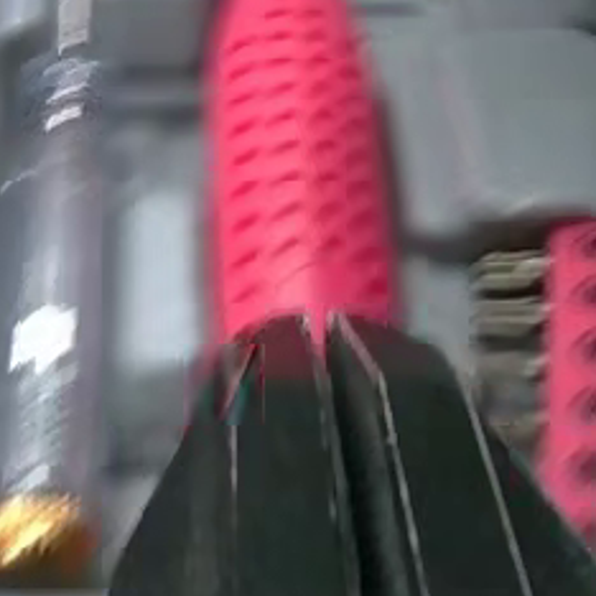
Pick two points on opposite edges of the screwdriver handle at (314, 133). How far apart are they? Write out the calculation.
Real span ≈ 2.3 cm
Opposite edges: (204, 142), (382, 128)
Span in the image = √((382 - 204)² + (142 - 128)²) = 179 px
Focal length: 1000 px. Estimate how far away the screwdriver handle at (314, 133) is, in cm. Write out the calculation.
Depth = focal length · real span / span in the image = 1000 · 2.3 / 179 = 12.8 cm
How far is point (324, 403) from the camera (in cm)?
7.9
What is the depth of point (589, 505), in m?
0.101
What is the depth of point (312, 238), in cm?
11.6
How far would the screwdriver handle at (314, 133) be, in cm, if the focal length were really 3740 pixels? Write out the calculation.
Depth = focal length · real span / span in the image = 3740 · 2.3 / 179 = 48.1 cm
